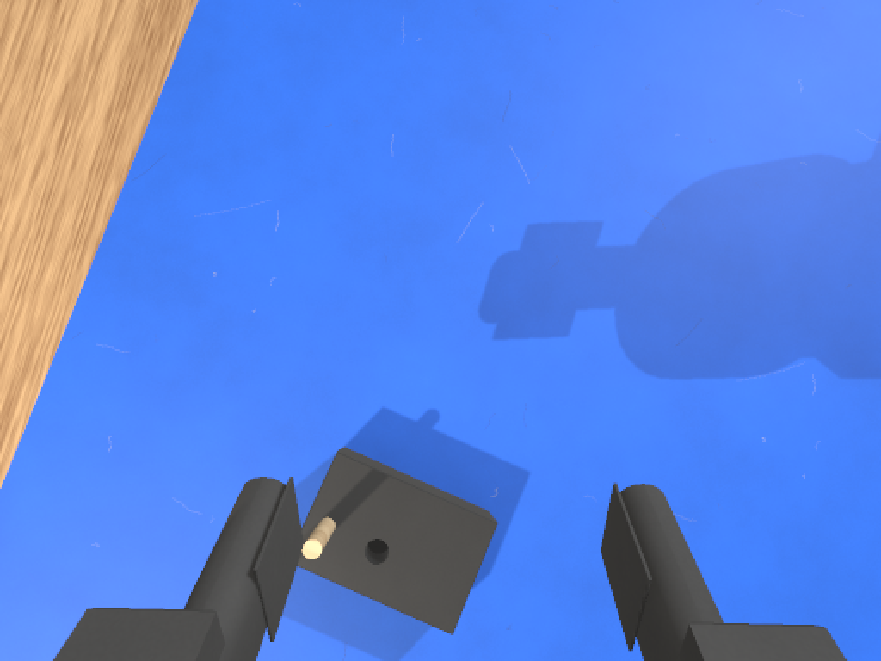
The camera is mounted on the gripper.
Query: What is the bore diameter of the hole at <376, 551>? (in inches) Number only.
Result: 0.4
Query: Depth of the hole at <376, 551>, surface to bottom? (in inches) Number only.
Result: 0.6
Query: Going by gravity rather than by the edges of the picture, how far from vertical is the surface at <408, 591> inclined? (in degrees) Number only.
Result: 90
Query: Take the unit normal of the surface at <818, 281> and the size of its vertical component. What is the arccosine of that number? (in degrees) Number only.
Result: 0
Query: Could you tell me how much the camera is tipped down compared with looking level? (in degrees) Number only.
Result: 82
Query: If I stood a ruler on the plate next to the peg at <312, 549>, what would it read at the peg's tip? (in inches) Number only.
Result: 1.3
